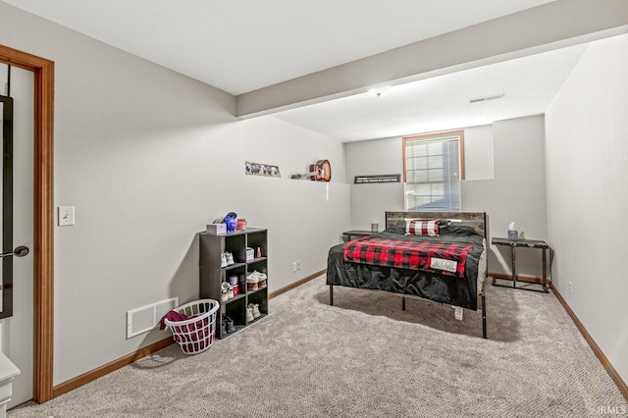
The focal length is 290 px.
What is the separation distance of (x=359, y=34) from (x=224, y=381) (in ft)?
8.58

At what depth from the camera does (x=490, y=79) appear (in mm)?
2896

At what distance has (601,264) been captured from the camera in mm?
2154

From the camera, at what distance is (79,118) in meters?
2.02

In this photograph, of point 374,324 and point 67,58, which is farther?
point 374,324

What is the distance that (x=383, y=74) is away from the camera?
2330 mm

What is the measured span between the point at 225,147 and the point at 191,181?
0.56 metres

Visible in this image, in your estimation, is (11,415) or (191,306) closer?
(11,415)

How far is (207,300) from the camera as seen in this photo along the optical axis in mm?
2715

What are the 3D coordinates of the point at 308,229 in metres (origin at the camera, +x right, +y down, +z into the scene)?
(-0.08, 0.31, 4.51)

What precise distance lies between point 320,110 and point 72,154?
8.56ft

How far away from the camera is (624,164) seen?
70.1 inches

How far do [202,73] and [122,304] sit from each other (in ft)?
6.78

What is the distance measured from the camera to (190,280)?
276 centimetres

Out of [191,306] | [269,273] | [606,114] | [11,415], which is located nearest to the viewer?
[11,415]

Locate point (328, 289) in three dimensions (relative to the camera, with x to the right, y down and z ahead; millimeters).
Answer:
(194, 1106, 3996)

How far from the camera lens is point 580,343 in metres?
2.41

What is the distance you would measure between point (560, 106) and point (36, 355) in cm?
504

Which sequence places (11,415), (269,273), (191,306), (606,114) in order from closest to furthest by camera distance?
(11,415) → (606,114) → (191,306) → (269,273)

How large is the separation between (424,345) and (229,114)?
2.93 m

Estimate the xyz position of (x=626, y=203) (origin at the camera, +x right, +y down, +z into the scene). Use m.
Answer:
(1.89, -0.03, 1.77)

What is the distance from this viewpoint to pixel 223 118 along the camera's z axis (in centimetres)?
307

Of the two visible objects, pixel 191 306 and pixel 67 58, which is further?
pixel 191 306
